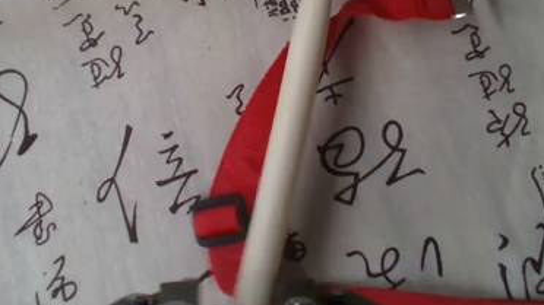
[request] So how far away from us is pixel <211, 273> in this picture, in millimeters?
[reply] 283
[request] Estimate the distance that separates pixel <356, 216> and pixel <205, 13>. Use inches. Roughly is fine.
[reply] 4
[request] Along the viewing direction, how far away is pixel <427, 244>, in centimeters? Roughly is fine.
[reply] 29
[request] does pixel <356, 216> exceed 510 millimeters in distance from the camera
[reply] No
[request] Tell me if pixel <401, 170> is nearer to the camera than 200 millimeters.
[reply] No
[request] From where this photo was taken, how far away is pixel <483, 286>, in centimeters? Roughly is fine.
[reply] 29
